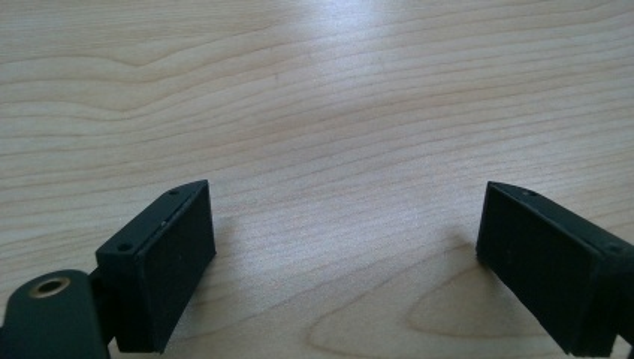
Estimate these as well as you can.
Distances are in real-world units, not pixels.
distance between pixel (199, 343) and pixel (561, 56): 17.8 cm
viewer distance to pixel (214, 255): 10.0 cm
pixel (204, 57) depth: 13.8 cm
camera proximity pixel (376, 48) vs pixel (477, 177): pixel (477, 177)
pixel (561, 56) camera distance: 14.1 cm
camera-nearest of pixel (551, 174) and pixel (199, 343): pixel (199, 343)
